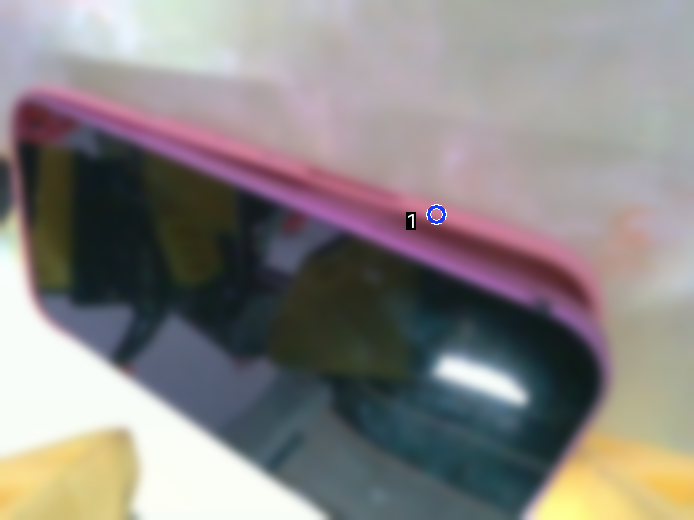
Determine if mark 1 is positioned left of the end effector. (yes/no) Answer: no
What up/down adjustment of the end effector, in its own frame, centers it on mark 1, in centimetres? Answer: 4.4 centimetres up
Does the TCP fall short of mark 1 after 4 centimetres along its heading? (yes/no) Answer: no
